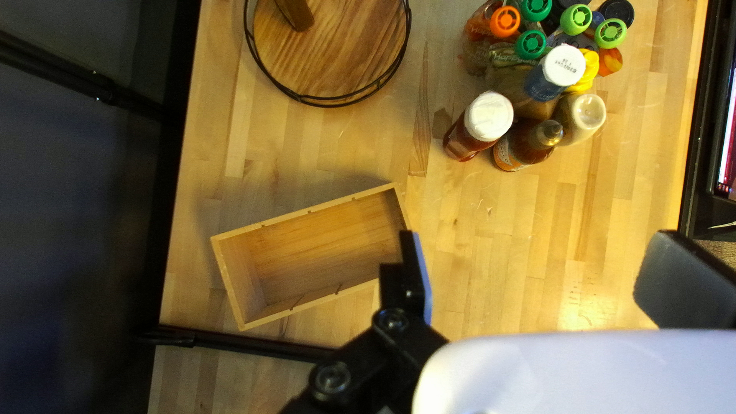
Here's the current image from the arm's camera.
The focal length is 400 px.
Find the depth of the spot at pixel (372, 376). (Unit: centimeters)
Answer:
Maybe 9.7 cm.
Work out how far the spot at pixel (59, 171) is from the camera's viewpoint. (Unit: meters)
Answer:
Around 0.594 m.
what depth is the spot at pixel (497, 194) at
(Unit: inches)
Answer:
Approximately 24.1 in.
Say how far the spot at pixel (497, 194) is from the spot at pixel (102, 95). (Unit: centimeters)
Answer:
65.0 cm
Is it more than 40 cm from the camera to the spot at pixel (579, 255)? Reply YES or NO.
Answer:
YES
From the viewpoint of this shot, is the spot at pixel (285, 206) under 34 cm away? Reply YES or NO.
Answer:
NO
